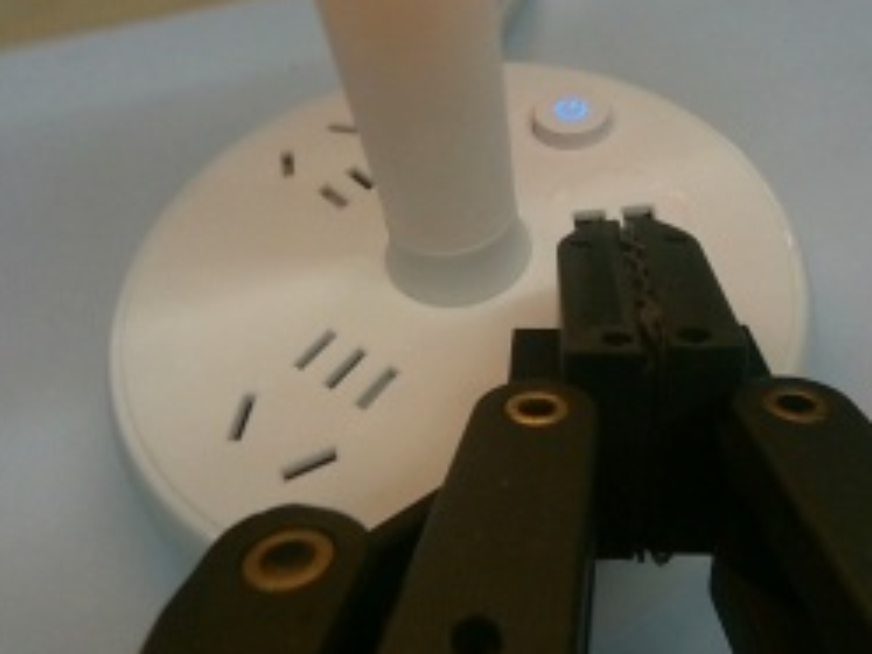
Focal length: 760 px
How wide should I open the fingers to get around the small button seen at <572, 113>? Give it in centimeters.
Maybe 1.5 cm.

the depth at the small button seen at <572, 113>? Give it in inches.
It's 5.9 in away.

